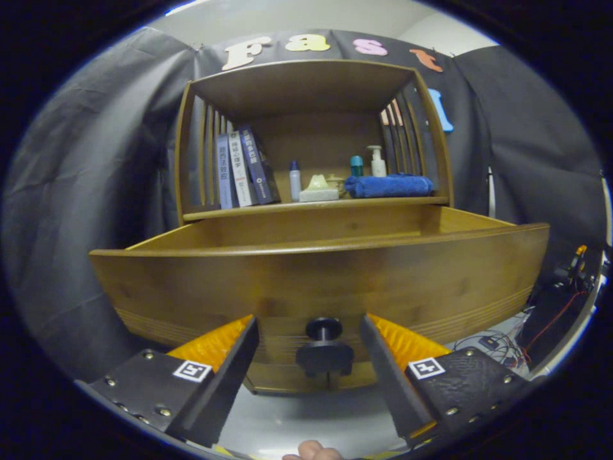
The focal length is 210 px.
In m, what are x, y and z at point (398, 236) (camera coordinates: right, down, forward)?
(0.217, 0.015, 0.463)

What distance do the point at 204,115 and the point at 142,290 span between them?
0.51 meters

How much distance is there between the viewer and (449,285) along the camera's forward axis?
132 millimetres

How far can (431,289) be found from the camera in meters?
0.13

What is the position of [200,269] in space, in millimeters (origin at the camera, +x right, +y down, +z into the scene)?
(-78, 32, 137)

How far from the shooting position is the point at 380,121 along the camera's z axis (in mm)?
635

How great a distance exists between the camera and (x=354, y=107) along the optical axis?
0.60m

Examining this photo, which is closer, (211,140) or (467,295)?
(467,295)

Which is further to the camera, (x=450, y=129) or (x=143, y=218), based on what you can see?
(x=450, y=129)

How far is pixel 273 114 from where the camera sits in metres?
0.64

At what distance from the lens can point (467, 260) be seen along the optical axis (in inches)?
4.99

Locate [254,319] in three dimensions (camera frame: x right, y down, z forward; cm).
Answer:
(-3.8, 7.3, 13.5)

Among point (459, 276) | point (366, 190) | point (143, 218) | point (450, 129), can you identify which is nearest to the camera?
point (459, 276)

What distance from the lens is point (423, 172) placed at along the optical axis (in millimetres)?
439

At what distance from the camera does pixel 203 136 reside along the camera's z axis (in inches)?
17.10

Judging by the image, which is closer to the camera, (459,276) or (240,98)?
(459,276)

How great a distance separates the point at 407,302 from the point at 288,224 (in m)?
0.36

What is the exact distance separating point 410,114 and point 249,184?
1.613 ft

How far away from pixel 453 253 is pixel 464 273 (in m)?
0.03

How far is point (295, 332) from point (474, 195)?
107.9cm

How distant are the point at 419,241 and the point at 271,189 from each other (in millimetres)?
520

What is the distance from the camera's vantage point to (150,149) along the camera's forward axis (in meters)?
0.59

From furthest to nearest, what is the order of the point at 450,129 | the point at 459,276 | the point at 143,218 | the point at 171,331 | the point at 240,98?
the point at 450,129 → the point at 143,218 → the point at 240,98 → the point at 171,331 → the point at 459,276
